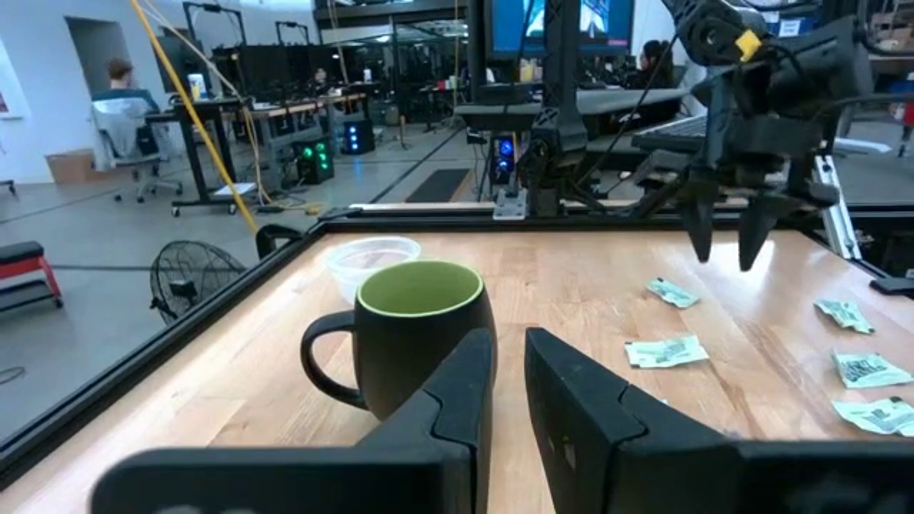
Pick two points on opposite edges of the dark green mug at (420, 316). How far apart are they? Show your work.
Actual span: about 13.7 cm
Edges: (319, 389), (479, 275)
Apparent span = sqrt((479 - 319)^2 + (389 - 275)^2) = 196 px
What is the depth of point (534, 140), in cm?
68.0
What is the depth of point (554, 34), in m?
0.621
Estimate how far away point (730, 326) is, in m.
0.430
